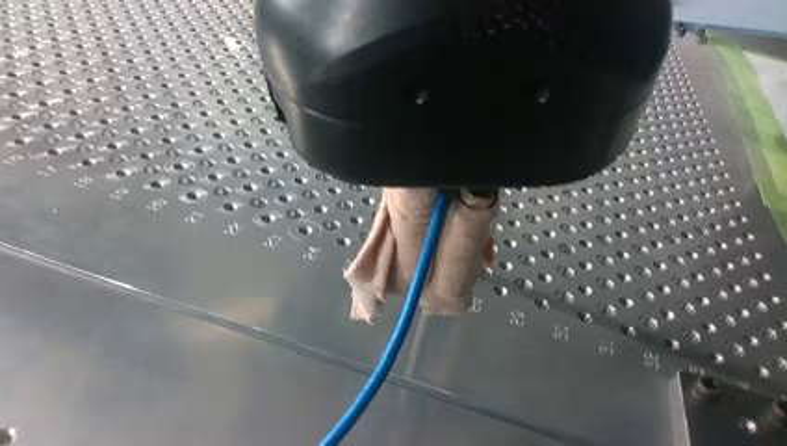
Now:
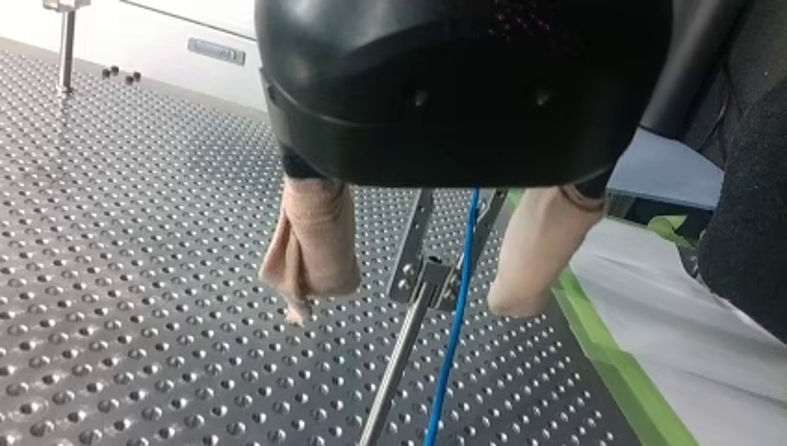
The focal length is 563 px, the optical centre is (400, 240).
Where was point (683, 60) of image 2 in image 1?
out of view
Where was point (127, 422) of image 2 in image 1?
[254, 187]
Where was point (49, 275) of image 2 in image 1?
[215, 81]
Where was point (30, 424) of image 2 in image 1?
[178, 177]
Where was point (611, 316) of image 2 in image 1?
out of view
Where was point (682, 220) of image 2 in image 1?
out of view
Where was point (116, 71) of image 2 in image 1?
out of view
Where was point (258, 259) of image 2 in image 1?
hidden
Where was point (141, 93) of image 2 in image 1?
out of view
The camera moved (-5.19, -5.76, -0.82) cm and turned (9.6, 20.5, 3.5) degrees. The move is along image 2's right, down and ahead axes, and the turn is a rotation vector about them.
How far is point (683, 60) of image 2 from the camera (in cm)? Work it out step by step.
Match in image 1: out of view, so can't triangulate
Depth ≈ 124.4 cm
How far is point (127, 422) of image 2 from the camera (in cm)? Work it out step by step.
Match in image 1: (254, 187)
Lens distortion: small
With the camera's turn undone = (254, 187) rotated by (-9.6, -20.5, -3.5) degrees = (4, 299)
Parallax in x = 4 − 127 = -123 px
Pixels from centre = 4 − 400 = -396 px
Depth = (focal length × move right − pixels from centre × move ahead) ÷ parallax = (563 × (-5.19) − (-396) × (-0.82)) ÷ (-123) = (-2921.97 − 324.72) ÷ (-123) = -3246.69 ÷ (-123) = 26.4 cm
